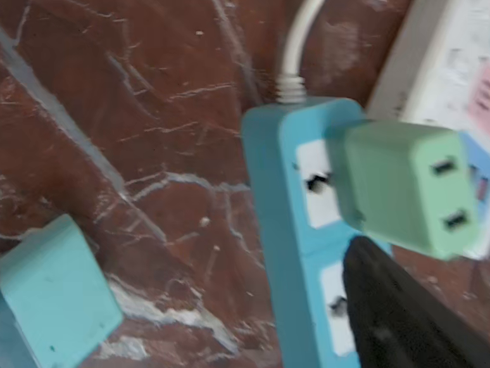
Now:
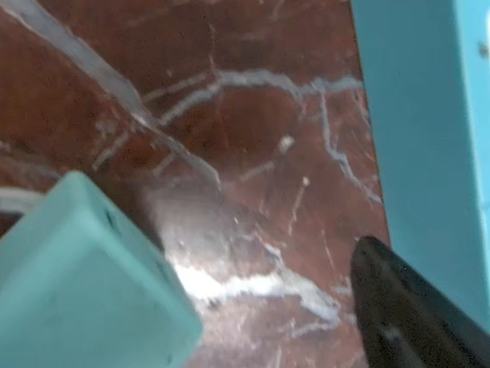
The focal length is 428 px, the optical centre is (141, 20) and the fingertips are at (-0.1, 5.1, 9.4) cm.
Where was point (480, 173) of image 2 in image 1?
[299, 235]
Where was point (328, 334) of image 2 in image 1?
[232, 362]
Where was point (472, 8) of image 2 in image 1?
[288, 144]
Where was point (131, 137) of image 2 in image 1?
[117, 206]
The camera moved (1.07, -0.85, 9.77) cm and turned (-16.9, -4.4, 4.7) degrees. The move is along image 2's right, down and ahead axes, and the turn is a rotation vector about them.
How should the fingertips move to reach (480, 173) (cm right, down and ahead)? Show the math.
Match in image 1: (299, 235)
Lens distortion: small
Corrected for the turn = (299, 235) rotated by (16.9, 4.4, -4.7) degrees = (332, 84)
Disparity in x = 332 - 480 = -148 px
Pixels from centre = 332 - 141 = 191 px
Depth = (focal length × move right - pixels from centre × move ahead) / disparity = (428 × 1.07 - 191 × 9.77) / (-148) = (457.96 - 1866.07) / (-148) = -1408.11 / (-148) = 9.5 cm
Right of the camera ≈ 7.6 cm
Down from the camera ≈ 3.2 cm
From the fingertips = (right, down, depth) - fingertips = (7.6, 3.2, 9.5) - (-0.1, 5.1, 9.4) = (7.7, -1.9, 0.1) cm
Would closing now pinch that exact spot? no
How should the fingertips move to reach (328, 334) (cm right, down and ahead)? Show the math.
Match in image 1: (232, 362)
Lens distortion: small
Corrected for the turn = (232, 362) rotated by (16.9, 4.4, -4.7) degrees = (269, 187)
Disparity in y = 187 - 334 = -147 px
Pixels from centre = 187 - 20 = 167 px
Depth = (focal length × move down - pixels from centre × move ahead) / disparity = (428 × (-0.85) - 167 × 9.77) / (-147) = (-363.8 - 1631.59) / (-147) = -1995.39 / (-147) = 13.6 cm
Right of the camera ≈ 5.9 cm
Down from the camera ≈ 9.4 cm
From the fingertips = (right, down, depth) - fingertips = (5.9, 9.4, 13.6) - (-0.1, 5.1, 9.4) = (6.0, 4.3, 4.2) cm
Would closing now pinch that exact spot? no
